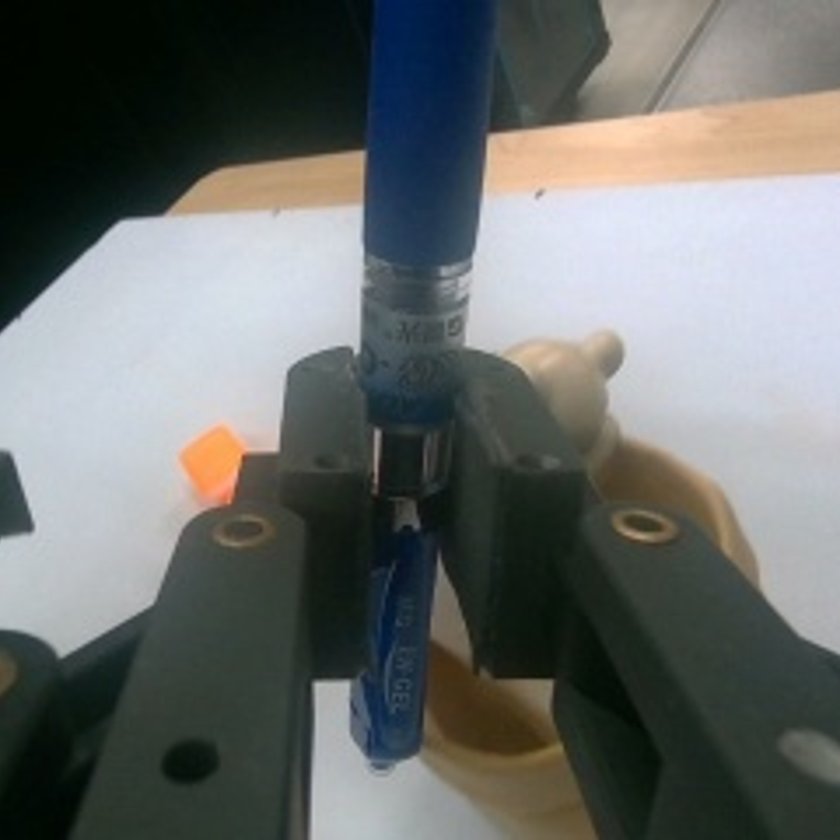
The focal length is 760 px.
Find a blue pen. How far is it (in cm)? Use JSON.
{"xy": [414, 78], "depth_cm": 6.9}
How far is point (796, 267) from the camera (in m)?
0.277
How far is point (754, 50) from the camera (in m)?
1.704
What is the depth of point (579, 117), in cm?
180.2
